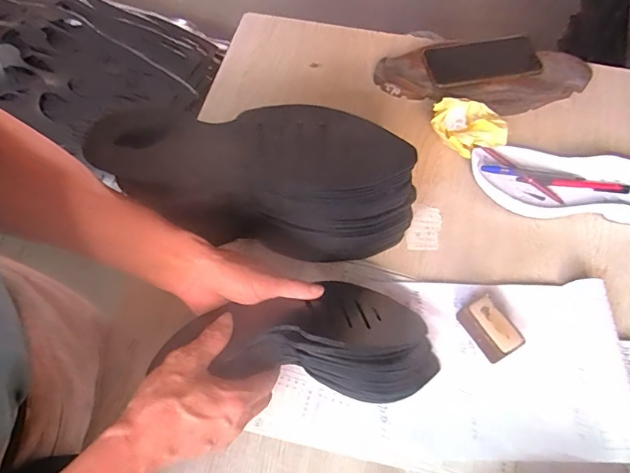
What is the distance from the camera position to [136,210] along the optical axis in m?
0.404

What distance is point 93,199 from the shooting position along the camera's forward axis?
0.385 metres

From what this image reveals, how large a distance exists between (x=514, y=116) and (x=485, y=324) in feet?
1.164

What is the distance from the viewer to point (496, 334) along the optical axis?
0.486 metres

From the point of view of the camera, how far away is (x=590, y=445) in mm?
460

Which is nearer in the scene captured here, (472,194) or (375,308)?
(375,308)

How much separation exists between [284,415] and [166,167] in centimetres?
28.9

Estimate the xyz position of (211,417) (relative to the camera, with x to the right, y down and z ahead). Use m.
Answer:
(-0.079, 0.138, 0.342)

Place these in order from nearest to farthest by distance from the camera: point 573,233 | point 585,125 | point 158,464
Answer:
1. point 158,464
2. point 573,233
3. point 585,125

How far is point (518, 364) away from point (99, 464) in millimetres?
425

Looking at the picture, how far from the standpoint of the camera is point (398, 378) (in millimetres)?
434

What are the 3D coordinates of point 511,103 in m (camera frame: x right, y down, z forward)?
(0.291, -0.197, 0.662)

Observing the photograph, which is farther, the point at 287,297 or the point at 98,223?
the point at 287,297

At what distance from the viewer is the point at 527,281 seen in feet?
1.826

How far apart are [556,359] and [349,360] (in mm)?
264

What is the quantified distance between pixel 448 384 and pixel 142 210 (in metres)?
0.369

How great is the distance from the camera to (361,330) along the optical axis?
0.421 meters

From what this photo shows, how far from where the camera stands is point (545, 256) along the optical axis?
0.573m

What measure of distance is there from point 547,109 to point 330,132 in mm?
443

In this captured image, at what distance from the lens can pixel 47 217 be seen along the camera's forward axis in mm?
370

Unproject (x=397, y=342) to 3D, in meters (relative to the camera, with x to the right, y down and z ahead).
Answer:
(0.080, 0.103, 0.434)

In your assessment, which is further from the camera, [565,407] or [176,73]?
[176,73]

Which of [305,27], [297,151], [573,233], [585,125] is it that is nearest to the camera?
[297,151]
